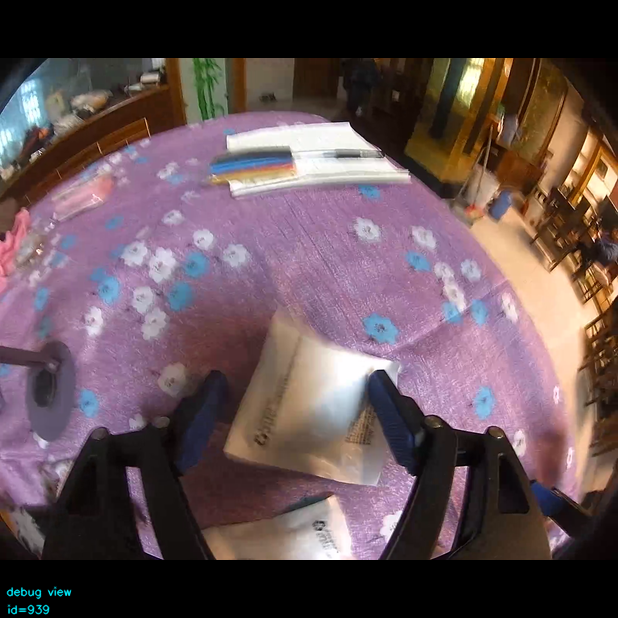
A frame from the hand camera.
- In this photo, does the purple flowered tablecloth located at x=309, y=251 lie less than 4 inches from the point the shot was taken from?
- No
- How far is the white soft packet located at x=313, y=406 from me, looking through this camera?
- 4.3 inches
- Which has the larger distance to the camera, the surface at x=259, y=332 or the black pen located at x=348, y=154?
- The black pen located at x=348, y=154
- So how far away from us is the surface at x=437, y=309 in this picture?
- 6.1 inches
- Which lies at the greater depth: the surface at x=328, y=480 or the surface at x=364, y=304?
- The surface at x=364, y=304
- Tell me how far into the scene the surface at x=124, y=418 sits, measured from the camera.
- 4.1 inches
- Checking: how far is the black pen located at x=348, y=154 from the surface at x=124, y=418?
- 13.3 inches
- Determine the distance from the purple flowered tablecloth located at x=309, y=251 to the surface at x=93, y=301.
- 7.0 inches
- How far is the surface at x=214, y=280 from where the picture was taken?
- 6.1 inches
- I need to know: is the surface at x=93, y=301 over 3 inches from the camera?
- Yes
